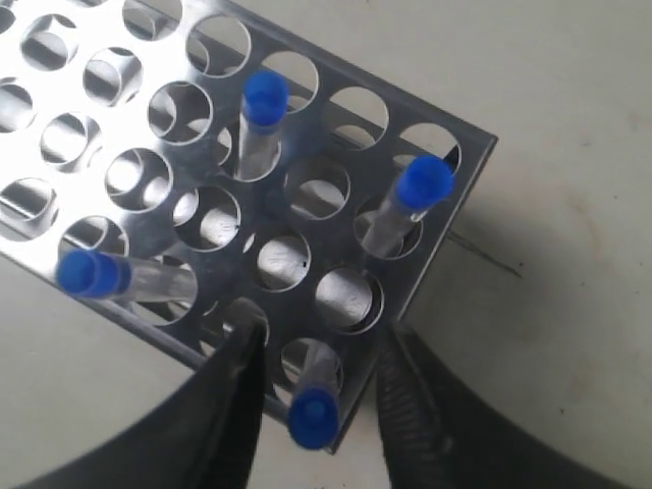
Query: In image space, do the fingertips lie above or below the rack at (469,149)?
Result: below
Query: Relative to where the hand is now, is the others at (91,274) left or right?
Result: left
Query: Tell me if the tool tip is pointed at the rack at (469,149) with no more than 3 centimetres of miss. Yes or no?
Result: no
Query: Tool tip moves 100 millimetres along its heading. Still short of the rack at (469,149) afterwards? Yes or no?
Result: no
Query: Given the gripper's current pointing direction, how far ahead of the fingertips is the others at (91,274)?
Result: 1.0 centimetres
